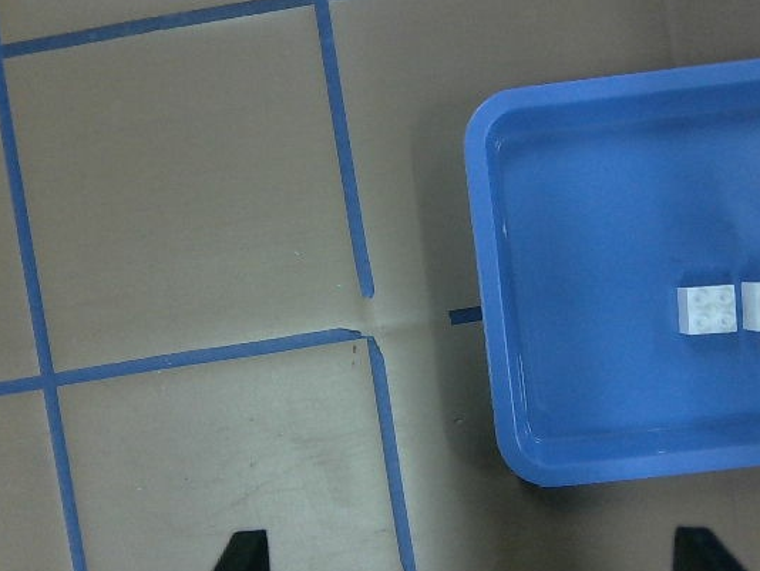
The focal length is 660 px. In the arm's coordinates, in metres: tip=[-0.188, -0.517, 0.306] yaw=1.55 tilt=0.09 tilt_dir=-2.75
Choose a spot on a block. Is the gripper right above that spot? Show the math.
Block: pixel (706, 306)
Where the gripper would land: (457, 368)
Gap right in the picture ≈ 0.168 m
Gap up in the picture ≈ 0.045 m
Picture right, in the arm's axes = (cos(yaw), sin(yaw)) = (cos(1.55), sin(1.55)) = (0.021, 1.000)
Picture up, in the arm's axes = (-sin(yaw), cos(yaw)) = (-1.000, 0.021)
Move = gap right × picture right + gap up × picture up = 0.168 × (0.021, 1.000) + 0.045 × (-1.000, 0.021) = (-0.041, 0.169) m
Target = tip + move = (-0.188, -0.517) + (-0.041, 0.169) = (-0.229, -0.348) m
Length of the move = √((-0.041)² + 0.169²) = 0.174 m
Lined up (within 0.02 m)? 0.174 ≥ 0.02, so no
